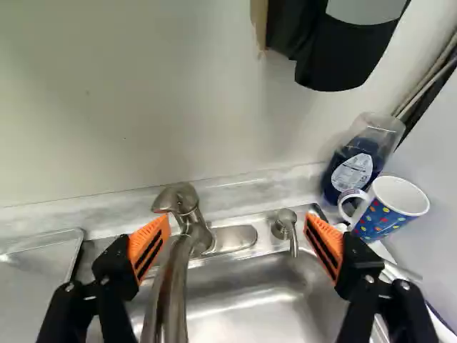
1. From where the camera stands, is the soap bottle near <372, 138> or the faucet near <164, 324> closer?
The faucet.
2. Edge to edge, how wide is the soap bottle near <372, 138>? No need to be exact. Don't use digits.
Nine centimetres.
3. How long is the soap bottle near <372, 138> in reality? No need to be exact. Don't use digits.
Twenty-one centimetres.
